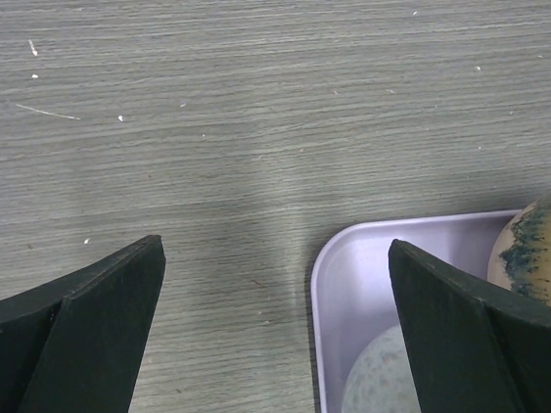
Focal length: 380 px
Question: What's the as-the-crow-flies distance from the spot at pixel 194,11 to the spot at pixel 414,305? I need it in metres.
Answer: My estimate is 0.210 metres.

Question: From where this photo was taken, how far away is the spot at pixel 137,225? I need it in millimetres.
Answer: The depth is 216 millimetres.

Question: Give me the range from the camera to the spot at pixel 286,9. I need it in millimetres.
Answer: About 237 millimetres.

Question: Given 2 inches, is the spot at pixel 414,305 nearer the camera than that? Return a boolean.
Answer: False

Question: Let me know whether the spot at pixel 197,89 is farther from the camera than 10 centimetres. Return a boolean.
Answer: True

